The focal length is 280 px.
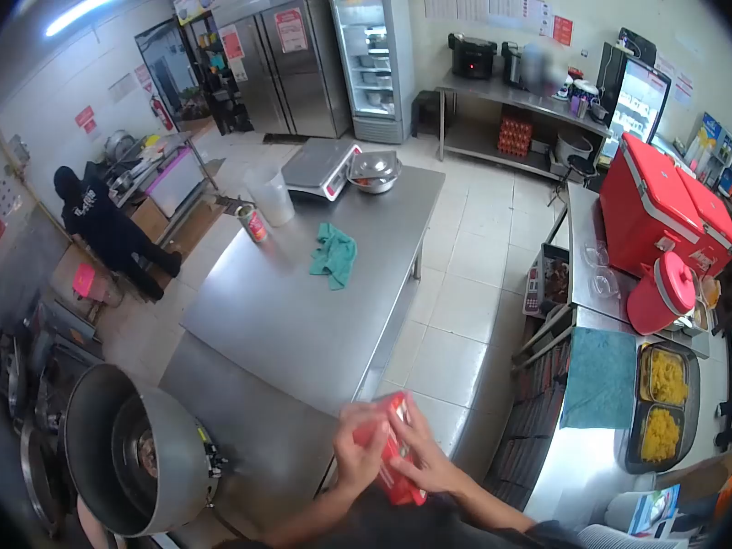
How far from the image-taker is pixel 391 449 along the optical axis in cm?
34.7

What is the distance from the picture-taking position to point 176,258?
216.9 centimetres

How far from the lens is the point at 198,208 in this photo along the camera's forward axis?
8.320ft

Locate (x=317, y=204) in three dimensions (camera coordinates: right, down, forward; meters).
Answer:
(-0.193, -0.280, 1.091)

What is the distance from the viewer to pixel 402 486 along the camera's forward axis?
33.3 centimetres

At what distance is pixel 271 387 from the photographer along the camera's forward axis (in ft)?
2.375

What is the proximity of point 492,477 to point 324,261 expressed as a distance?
112.3 cm

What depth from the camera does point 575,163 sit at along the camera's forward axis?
1.515 meters

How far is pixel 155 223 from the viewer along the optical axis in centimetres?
209.2

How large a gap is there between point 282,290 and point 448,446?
3.831 ft

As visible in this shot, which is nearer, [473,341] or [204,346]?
[204,346]

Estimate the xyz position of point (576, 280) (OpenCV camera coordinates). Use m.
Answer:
(0.749, 0.026, 0.797)

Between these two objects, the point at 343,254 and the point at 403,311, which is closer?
the point at 343,254

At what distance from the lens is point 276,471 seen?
656 mm

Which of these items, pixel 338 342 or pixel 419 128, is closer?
pixel 338 342

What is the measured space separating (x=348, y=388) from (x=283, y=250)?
0.520 meters

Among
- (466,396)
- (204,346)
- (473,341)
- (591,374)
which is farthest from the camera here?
(473,341)

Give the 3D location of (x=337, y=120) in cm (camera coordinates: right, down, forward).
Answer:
(-28.4, -151.2, 246.3)

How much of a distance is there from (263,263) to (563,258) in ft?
5.033

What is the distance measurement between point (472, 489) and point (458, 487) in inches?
0.99

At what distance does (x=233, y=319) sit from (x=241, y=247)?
12.38 inches

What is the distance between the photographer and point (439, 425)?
1.287 metres

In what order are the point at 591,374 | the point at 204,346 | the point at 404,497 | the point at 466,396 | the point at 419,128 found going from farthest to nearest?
the point at 419,128
the point at 466,396
the point at 204,346
the point at 591,374
the point at 404,497
